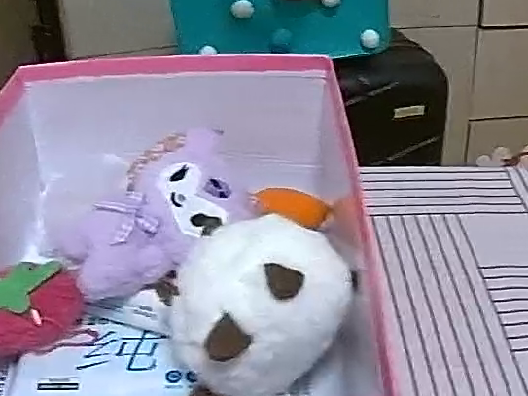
**If the picture were rotated 90 degrees to the right, would the round white plush toy sit below or above the purple plush?**
Below.

**If the purple plush stays put and the round white plush toy is nudged so they touch, which way is the round white plush toy nudged, right or left, as the camera sees it?**
Left.

